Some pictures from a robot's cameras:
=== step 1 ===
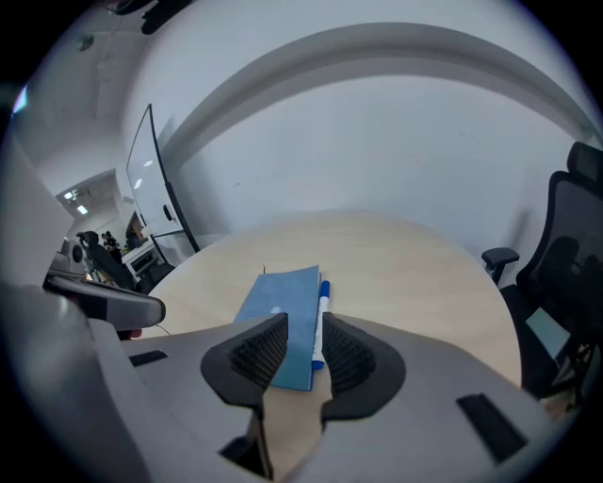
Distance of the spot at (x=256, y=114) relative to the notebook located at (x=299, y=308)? Roughly 926 mm
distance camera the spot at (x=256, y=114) Roughly 607 mm
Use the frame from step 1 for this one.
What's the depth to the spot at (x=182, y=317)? Roughly 258 mm
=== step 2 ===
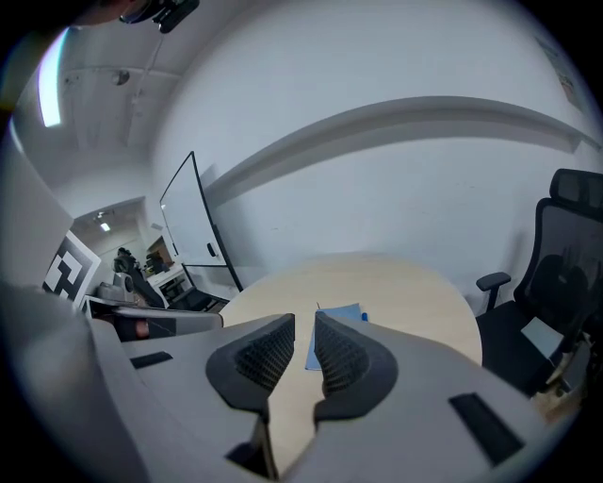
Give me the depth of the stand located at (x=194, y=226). Roughly 1106 mm
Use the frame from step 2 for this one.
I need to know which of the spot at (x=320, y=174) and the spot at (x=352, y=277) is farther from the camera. The spot at (x=320, y=174)
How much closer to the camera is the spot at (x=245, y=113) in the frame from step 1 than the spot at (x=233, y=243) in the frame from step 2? 819 mm
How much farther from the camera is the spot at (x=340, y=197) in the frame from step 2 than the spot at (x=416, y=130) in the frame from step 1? 419 mm
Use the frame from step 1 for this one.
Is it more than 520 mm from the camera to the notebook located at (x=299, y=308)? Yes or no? No
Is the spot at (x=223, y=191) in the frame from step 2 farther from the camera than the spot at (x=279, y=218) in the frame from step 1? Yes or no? Yes
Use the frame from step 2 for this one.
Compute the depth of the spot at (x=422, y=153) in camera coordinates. Roughly 560 mm
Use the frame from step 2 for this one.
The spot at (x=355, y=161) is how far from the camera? Roughly 733 mm
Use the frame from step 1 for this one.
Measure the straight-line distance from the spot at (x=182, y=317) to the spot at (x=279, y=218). Roughly 654 mm
